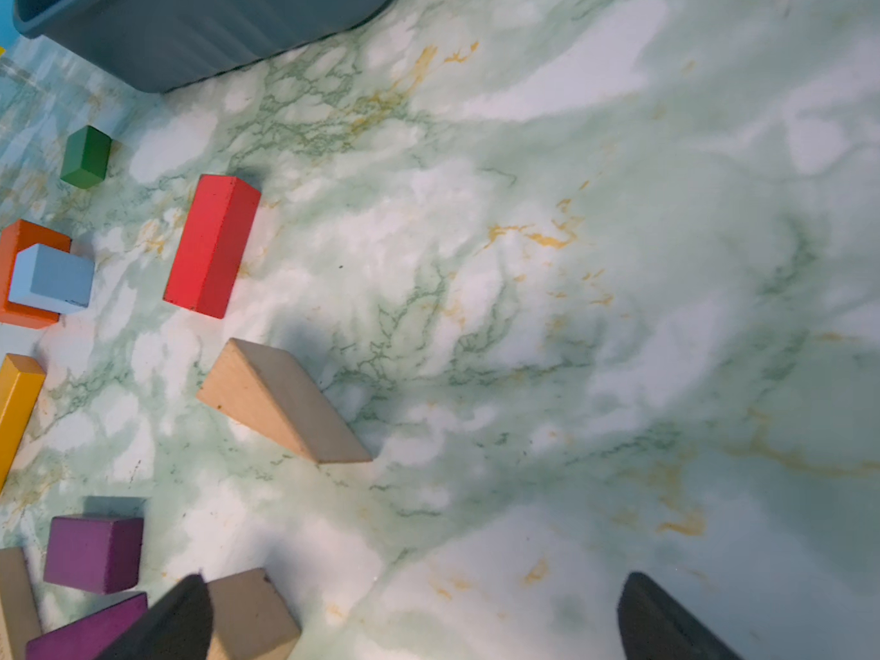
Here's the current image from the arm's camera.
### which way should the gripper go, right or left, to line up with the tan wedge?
Left

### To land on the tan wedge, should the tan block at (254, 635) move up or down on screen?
Up

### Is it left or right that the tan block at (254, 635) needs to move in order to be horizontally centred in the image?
Right

